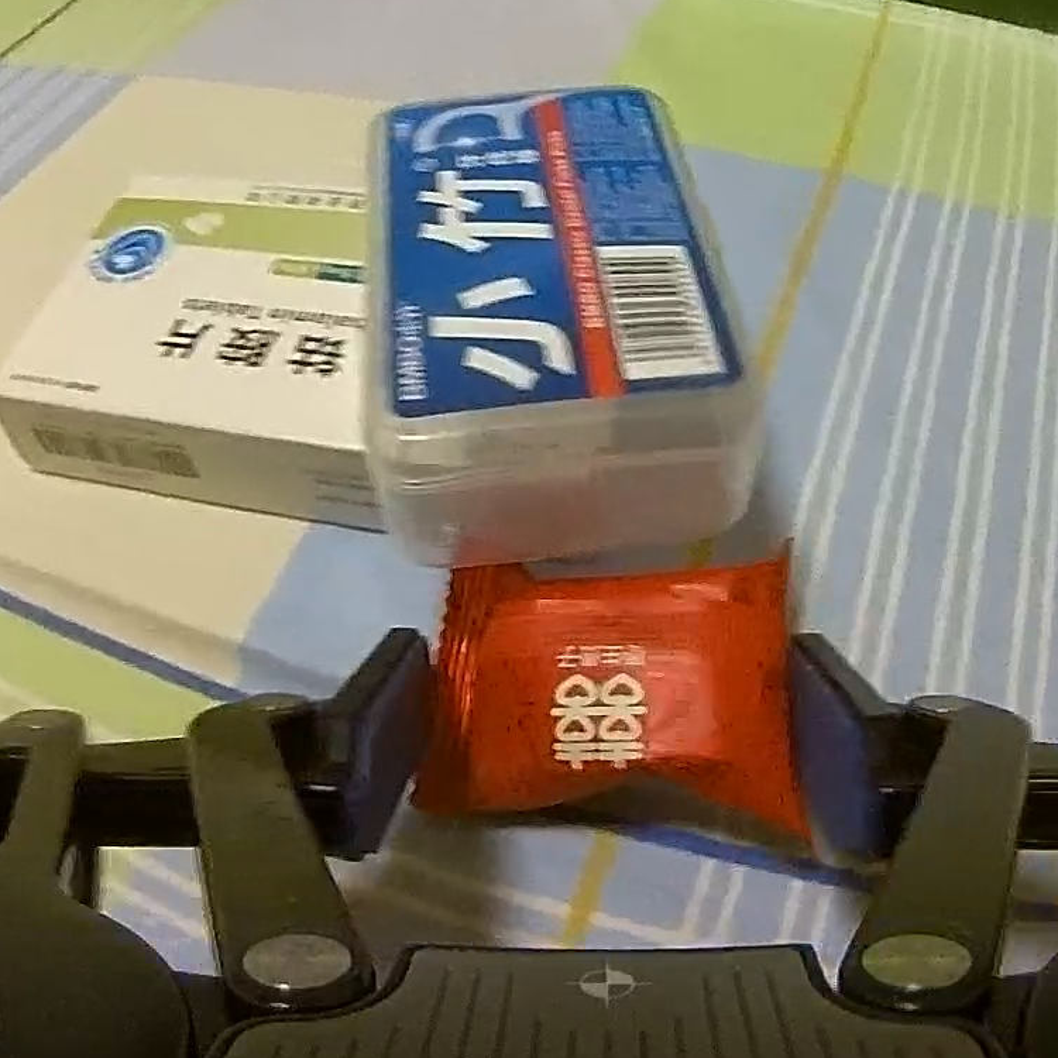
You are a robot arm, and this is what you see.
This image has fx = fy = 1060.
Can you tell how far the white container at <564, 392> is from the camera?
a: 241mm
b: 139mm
b

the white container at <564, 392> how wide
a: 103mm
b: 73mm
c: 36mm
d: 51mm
d

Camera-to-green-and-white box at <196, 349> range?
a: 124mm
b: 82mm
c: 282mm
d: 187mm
d

